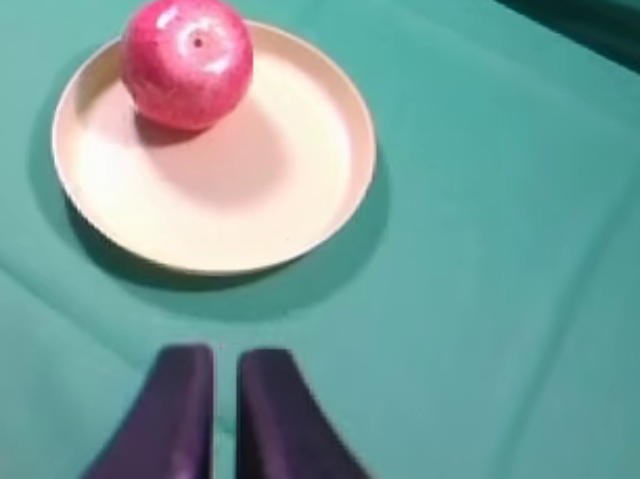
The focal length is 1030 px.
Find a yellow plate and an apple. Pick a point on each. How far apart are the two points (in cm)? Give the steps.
Yellow plate: pixel (275, 203), depth ≈ 57.6 cm
Apple: pixel (187, 57), depth ≈ 54.3 cm
Gap across the image ≈ 9.3 cm
Depth gap = 57.6 − 54.3 = 3.3 cm
Straight-line distance = √(gap across the image² + depth gap²) = √(9.3² + 3.3²) = 9.9 cm
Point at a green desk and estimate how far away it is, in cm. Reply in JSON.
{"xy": [597, 275], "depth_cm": 56.2}
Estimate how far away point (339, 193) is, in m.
0.58
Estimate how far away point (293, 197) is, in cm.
57.9
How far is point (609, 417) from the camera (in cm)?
51.2
